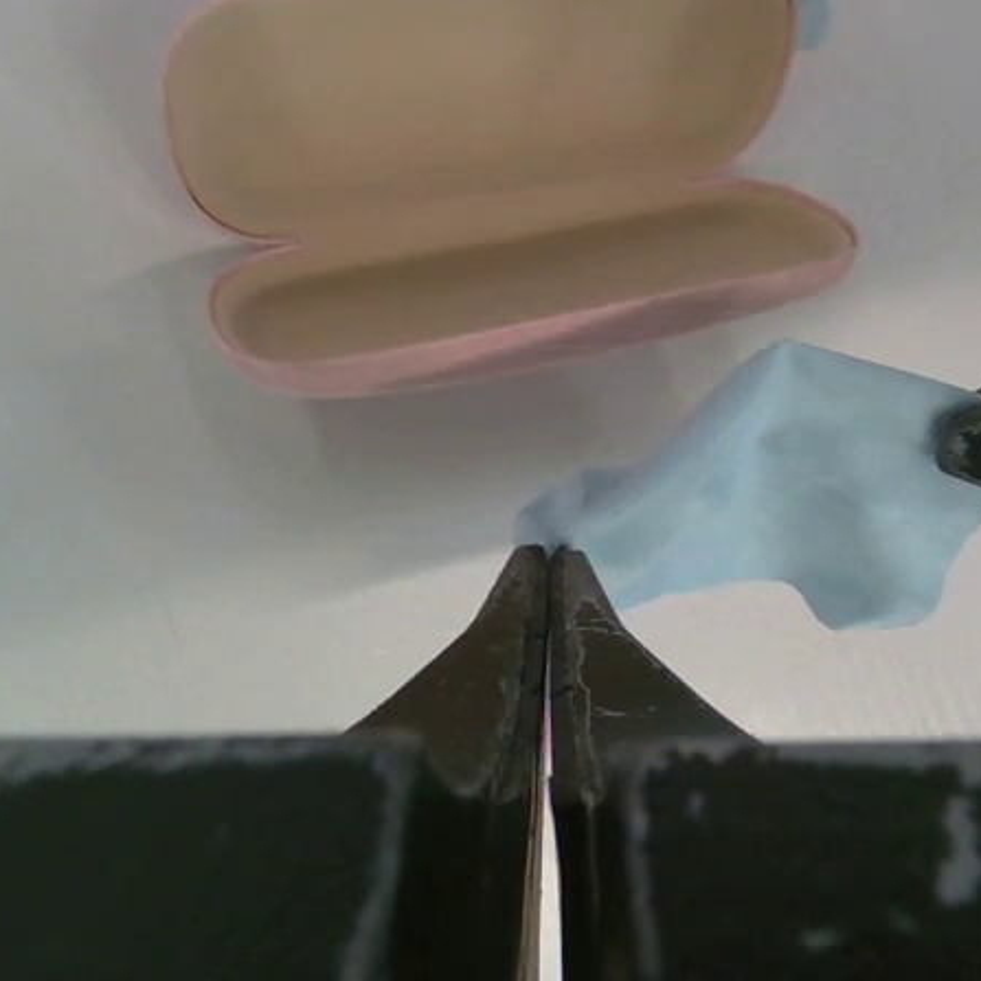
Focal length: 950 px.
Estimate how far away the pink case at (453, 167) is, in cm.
25.5
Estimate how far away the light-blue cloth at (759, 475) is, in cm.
19.0
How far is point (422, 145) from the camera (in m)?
0.24
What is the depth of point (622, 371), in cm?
26.4
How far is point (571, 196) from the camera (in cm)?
26.1
